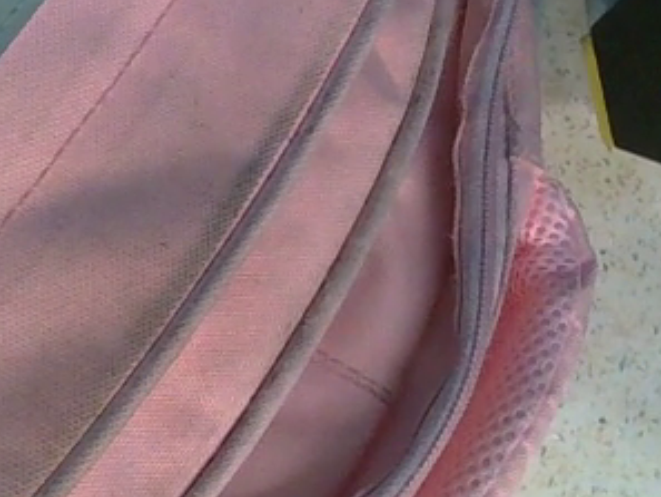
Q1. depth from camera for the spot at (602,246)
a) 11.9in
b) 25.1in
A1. a) 11.9in

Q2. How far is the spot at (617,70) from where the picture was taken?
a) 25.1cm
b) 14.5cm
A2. a) 25.1cm

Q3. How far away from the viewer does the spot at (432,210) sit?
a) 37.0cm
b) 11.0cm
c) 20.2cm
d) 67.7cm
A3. c) 20.2cm

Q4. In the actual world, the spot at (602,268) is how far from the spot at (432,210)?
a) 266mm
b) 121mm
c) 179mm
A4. b) 121mm

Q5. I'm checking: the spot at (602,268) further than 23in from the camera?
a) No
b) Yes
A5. a) No

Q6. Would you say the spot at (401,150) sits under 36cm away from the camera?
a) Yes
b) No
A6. a) Yes

